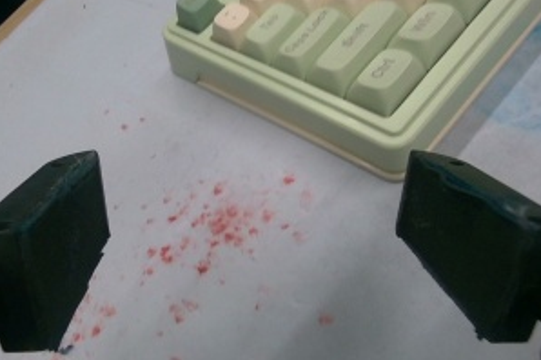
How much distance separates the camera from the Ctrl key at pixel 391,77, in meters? About 0.131 m
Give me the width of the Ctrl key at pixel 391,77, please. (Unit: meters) About 0.022 m
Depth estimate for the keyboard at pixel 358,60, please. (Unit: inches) About 5.6 in
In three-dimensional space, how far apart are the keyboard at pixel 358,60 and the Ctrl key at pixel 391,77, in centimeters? About 1.6 cm
